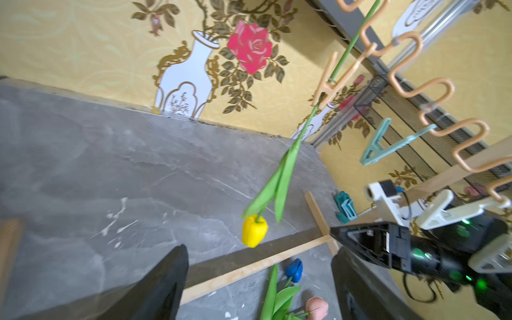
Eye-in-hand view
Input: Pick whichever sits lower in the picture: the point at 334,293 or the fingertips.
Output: In the picture, the point at 334,293 appears lower than the fingertips.
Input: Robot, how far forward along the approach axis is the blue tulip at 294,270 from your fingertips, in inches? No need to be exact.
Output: Around 7 in to go.
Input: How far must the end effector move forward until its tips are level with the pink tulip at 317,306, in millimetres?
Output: That'd be 126 mm.
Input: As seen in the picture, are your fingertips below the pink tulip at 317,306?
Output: No.
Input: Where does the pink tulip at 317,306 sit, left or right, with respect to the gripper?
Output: The pink tulip at 317,306? right.
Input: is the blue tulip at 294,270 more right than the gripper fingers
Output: Yes
